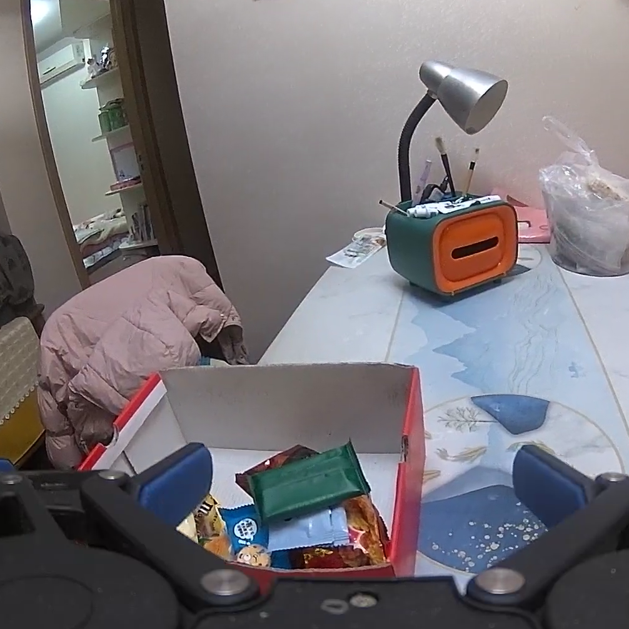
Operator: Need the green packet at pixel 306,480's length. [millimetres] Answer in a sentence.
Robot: At full length, the green packet at pixel 306,480 measures close to 83 millimetres.
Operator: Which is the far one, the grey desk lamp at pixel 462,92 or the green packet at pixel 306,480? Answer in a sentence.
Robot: Out of the grey desk lamp at pixel 462,92 and the green packet at pixel 306,480, the one further from the camera is the grey desk lamp.
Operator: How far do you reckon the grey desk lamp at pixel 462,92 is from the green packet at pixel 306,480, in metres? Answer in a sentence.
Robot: Between the grey desk lamp at pixel 462,92 and the green packet at pixel 306,480, the distance is 0.755 metres.
